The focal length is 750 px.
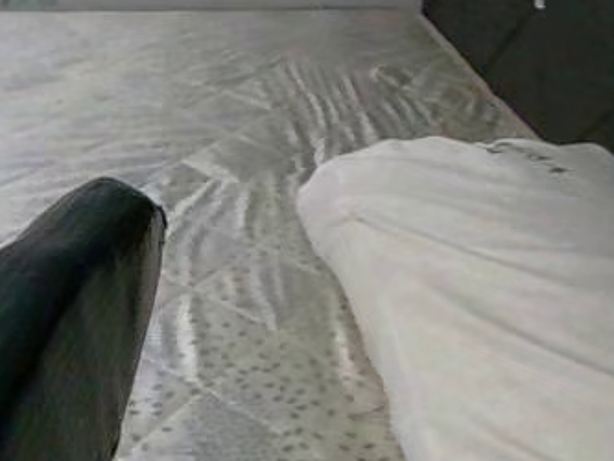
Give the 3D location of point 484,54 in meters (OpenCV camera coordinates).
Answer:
(0.286, -0.284, 1.187)

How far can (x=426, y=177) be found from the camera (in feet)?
2.247

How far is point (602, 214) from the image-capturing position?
60.7cm

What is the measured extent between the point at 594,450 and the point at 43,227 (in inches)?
16.42

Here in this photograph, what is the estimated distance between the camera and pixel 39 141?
3.137 ft

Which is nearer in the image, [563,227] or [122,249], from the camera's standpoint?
[122,249]

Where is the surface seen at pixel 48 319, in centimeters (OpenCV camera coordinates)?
(-2.2, 0.8, 6.7)

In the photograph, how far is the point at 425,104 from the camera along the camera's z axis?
1117 mm

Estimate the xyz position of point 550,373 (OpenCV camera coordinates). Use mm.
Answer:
(153, 89, 469)

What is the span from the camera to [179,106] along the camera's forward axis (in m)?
1.062

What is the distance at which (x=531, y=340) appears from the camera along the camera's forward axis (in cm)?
49.2

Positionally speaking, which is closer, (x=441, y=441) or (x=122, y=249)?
(x=122, y=249)

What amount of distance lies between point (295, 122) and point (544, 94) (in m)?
0.351

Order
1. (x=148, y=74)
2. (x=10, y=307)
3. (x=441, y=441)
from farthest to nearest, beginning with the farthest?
(x=148, y=74) → (x=441, y=441) → (x=10, y=307)

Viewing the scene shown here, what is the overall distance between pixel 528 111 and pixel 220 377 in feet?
2.128

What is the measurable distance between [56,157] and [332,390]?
1.594 feet

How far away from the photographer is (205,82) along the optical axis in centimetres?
112.9

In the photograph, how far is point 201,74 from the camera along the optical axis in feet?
3.759

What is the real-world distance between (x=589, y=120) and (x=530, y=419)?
0.590 metres

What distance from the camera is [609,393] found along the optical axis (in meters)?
0.448

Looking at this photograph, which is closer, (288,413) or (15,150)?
(288,413)

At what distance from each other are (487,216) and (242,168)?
401 mm

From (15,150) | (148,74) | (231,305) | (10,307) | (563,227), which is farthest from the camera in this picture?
(148,74)
